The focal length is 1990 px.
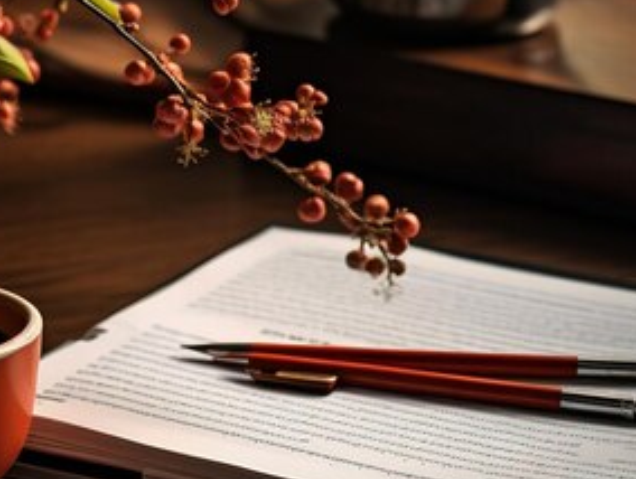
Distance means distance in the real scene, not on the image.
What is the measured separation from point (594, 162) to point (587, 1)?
9.8 inches

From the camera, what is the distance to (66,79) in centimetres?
140

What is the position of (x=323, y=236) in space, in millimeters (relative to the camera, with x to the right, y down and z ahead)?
(3, -2, 1147)

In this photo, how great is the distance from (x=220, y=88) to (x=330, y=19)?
0.56 meters

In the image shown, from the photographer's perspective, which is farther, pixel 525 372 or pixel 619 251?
pixel 619 251

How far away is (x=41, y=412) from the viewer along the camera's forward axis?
2.95ft

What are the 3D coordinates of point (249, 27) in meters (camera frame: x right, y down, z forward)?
(-0.05, -0.15, 1.37)

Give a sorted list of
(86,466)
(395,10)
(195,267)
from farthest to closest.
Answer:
(395,10) > (195,267) > (86,466)

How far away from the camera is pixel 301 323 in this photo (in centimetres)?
102

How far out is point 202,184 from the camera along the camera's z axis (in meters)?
1.25

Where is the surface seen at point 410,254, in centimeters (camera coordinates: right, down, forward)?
(5, 1, 113)

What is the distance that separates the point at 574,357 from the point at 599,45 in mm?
419

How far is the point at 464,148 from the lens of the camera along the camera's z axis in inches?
50.1

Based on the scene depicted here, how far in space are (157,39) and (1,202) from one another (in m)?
0.28

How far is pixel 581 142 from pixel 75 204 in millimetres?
313

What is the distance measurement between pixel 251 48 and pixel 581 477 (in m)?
0.59

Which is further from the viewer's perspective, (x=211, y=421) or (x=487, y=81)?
(x=487, y=81)

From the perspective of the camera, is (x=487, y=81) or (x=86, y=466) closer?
(x=86, y=466)

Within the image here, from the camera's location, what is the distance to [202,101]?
0.84 meters

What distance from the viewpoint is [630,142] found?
1214mm

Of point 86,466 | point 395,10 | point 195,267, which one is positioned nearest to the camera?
point 86,466

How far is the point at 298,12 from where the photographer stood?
4.59 feet

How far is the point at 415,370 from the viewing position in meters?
0.95
